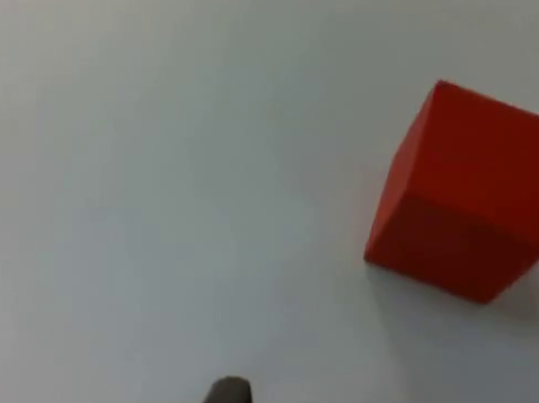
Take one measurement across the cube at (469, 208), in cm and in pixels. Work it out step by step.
True span ≈ 6.6 cm
Edge pixels: (440, 288), (509, 105)
Apparent span = √((509 − 440)² + (288 − 105)²) = 196 px
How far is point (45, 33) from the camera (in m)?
0.263
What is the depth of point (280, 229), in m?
0.243
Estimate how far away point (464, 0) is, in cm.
30.8
